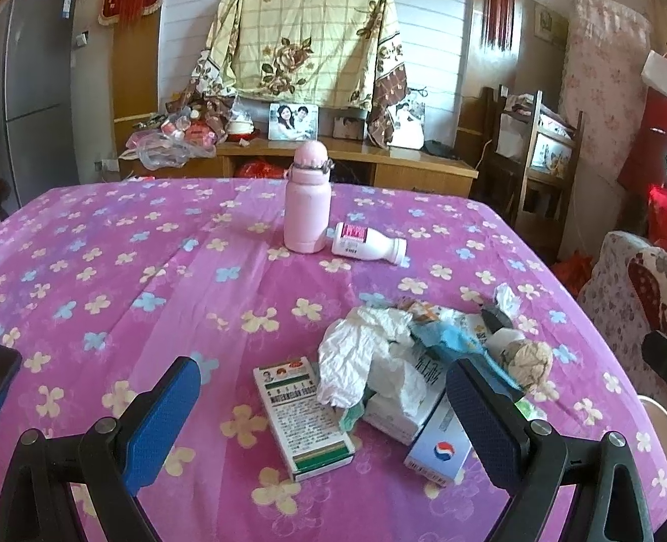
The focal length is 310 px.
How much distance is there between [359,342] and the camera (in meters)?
0.219

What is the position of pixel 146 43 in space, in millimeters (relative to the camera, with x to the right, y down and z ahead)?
(-1065, -1334, 1185)

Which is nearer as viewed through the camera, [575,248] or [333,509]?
[333,509]

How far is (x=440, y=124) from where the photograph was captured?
1.604 metres

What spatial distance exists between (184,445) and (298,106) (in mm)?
1590

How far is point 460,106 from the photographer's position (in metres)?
1.527

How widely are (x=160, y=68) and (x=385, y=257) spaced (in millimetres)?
1768

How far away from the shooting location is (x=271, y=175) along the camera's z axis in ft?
4.740

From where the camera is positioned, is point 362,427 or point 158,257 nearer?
point 362,427

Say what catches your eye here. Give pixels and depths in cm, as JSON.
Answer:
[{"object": "pink bottle", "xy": [308, 202], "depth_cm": 43.7}, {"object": "pink flowered table", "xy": [126, 273], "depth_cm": 39.5}, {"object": "white bottle", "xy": [368, 245], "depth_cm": 45.5}]

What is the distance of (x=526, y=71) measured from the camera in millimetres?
1360

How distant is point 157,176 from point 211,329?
1294 mm

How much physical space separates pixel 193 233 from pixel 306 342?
321 mm

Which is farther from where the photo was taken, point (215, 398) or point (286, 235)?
point (286, 235)

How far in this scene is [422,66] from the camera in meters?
1.415

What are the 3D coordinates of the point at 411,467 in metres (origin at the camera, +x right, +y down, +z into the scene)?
(0.064, 0.157, 0.208)

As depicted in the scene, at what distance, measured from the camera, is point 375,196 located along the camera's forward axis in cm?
74.2

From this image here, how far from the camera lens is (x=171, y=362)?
27.9cm
